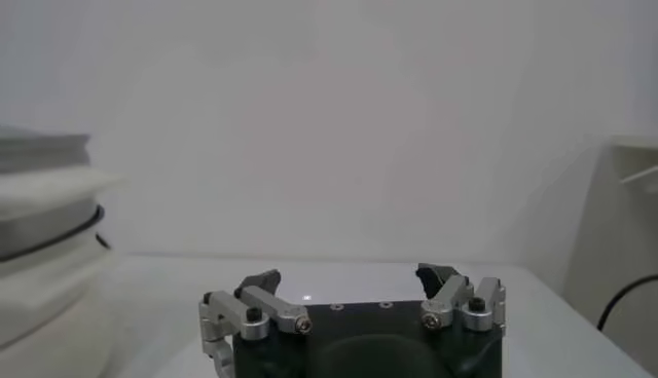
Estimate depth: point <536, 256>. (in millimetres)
567
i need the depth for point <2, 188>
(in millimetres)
192
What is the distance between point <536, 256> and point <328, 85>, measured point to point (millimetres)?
445
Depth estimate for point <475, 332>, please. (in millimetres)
138
